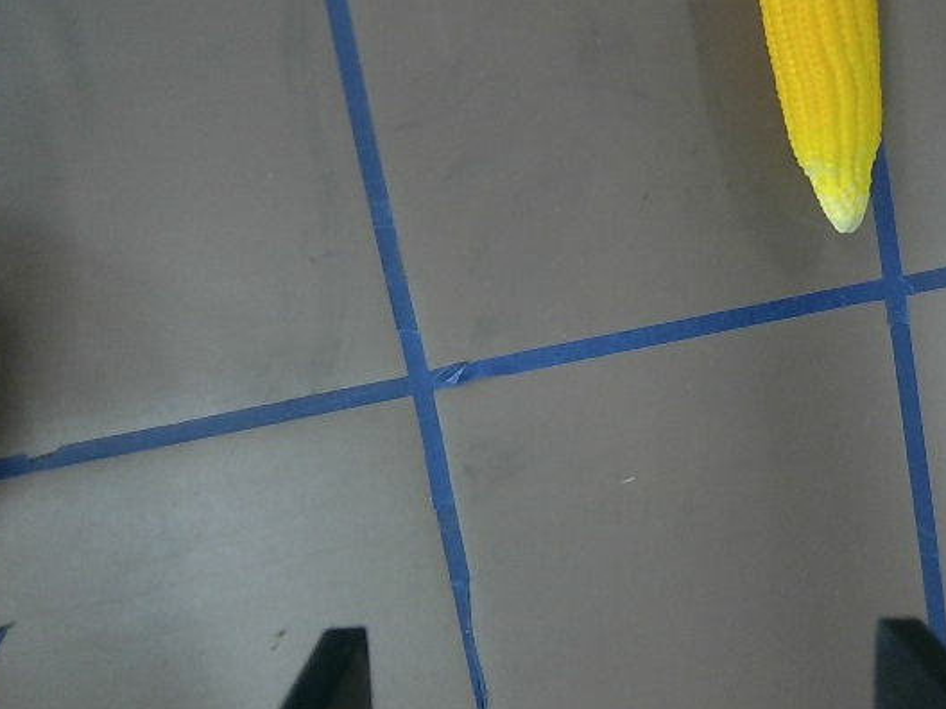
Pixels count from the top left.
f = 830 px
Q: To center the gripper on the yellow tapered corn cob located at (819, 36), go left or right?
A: Right
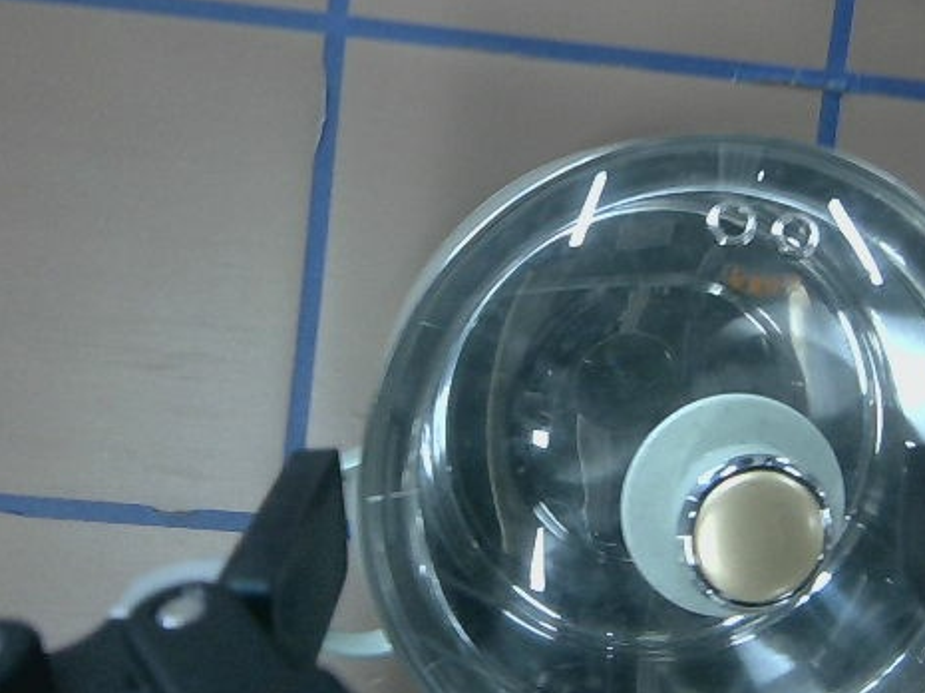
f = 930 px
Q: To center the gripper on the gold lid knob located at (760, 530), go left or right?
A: Right
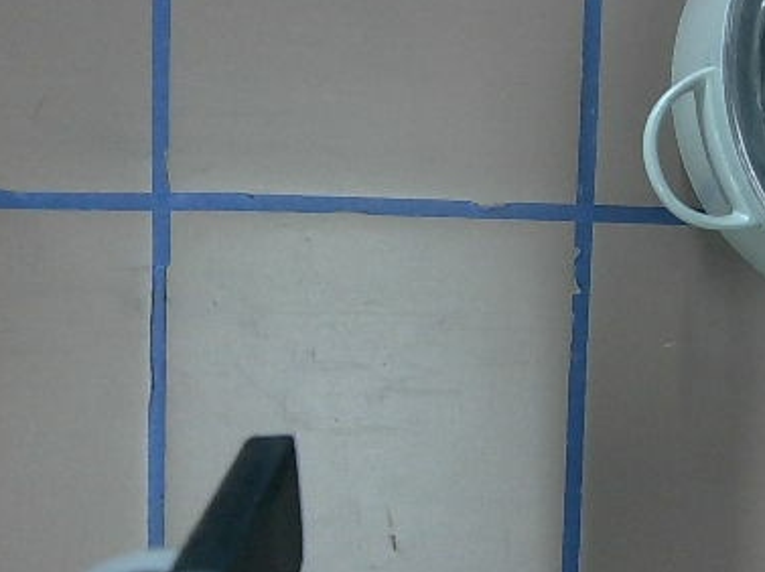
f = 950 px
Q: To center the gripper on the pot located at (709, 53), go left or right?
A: Right
